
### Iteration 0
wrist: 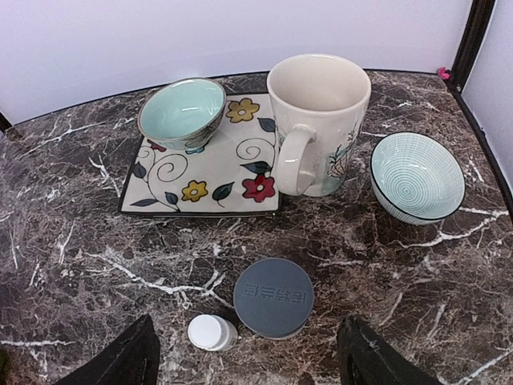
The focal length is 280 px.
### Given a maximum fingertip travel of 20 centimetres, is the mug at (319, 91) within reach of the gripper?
No

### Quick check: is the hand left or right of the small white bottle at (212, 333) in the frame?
right


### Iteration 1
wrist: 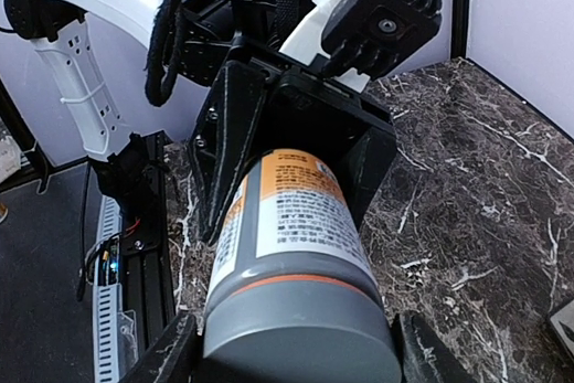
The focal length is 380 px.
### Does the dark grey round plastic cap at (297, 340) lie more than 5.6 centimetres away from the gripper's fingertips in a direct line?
No

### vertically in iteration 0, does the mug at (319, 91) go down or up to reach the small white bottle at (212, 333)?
down

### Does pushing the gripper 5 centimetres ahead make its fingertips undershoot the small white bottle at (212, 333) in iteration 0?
Yes

